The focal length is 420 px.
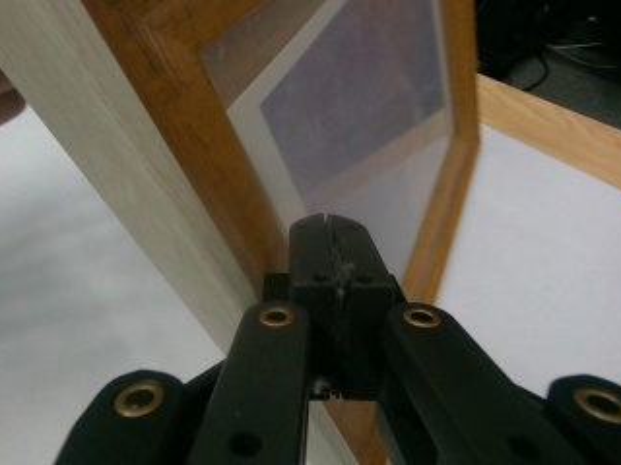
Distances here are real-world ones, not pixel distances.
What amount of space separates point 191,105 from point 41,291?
0.218 m

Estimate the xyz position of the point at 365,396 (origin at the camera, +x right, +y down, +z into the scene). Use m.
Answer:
(0.011, 0.032, 0.083)

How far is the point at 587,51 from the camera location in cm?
158.7

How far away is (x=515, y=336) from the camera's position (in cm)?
22.2

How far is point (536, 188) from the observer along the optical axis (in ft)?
0.965

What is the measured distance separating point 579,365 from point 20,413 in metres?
0.272

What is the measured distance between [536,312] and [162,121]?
0.727ft

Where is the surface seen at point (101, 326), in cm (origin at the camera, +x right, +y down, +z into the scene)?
(-11.6, 5.2, 22.6)

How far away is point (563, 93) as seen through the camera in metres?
1.494

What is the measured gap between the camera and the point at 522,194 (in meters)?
0.291

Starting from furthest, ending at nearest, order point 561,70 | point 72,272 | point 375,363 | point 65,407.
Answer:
point 561,70
point 72,272
point 65,407
point 375,363

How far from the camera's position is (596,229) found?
269 mm

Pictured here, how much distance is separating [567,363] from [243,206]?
0.634 feet

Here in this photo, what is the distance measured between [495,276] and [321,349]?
0.632ft

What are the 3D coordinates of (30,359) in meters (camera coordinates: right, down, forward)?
(-0.149, 0.068, 0.213)

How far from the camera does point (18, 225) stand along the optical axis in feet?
0.914

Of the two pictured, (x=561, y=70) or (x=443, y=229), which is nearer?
(x=443, y=229)

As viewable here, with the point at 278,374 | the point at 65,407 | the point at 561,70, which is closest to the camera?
the point at 278,374

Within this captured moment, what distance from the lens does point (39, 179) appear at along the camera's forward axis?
31.0 centimetres

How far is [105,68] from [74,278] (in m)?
0.218

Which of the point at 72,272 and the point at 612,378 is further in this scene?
the point at 72,272

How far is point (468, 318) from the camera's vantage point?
228 millimetres

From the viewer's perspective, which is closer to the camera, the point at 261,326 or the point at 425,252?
the point at 261,326
